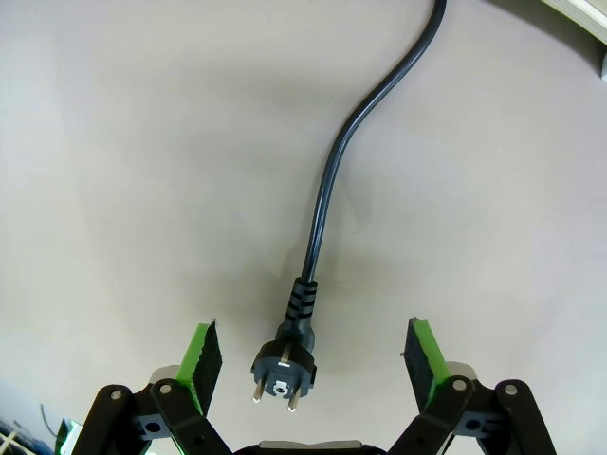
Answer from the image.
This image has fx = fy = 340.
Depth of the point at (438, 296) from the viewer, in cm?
Around 19.7 cm.
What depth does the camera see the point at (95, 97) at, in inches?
Approximately 6.6 in.
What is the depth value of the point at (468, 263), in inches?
7.5 in from the camera.
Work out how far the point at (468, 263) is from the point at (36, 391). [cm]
Straight line: 40.0 cm.
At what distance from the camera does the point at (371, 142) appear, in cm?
The camera is 17.2 cm from the point at (371, 142).
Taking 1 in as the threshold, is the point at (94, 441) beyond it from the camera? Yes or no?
Yes.
